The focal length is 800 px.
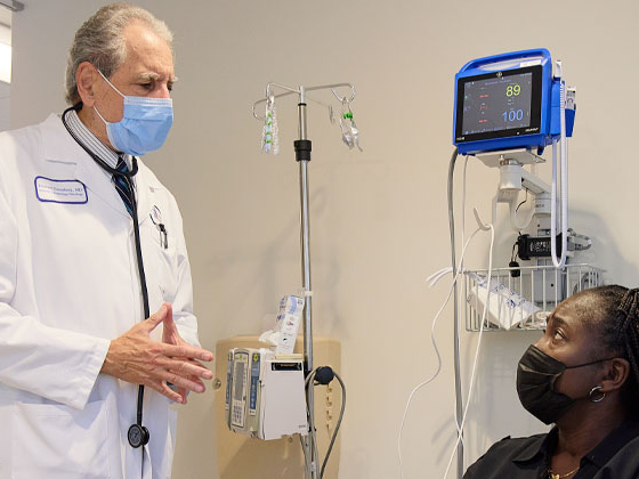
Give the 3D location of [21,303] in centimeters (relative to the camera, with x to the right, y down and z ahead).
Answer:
(-56, 12, 151)

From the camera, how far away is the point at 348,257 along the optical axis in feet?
9.03

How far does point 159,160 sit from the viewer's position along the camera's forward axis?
326cm

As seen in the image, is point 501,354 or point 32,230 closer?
point 32,230

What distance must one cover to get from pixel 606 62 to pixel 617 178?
1.15 feet

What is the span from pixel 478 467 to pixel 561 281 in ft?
2.05

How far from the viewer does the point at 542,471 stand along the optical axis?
1.73 meters

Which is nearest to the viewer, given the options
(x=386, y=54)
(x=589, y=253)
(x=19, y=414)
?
(x=19, y=414)

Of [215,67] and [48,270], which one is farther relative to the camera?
[215,67]

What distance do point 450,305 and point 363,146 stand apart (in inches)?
24.9

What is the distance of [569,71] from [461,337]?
2.86 ft

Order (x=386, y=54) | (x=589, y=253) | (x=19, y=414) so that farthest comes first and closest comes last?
(x=386, y=54) > (x=589, y=253) > (x=19, y=414)

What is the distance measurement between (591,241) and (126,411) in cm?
140

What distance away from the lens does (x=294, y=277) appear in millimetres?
2862

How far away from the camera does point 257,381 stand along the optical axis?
2377 millimetres

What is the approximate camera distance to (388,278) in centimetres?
267

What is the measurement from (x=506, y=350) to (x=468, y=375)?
0.15 metres

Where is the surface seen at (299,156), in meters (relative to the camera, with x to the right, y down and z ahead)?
(-0.06, -0.26, 2.55)

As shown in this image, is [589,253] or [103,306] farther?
[589,253]

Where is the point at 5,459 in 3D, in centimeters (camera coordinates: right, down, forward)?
(-56, 39, 144)

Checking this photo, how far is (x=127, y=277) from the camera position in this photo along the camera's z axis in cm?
163

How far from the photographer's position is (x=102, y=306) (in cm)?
158

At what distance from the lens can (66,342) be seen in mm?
1464
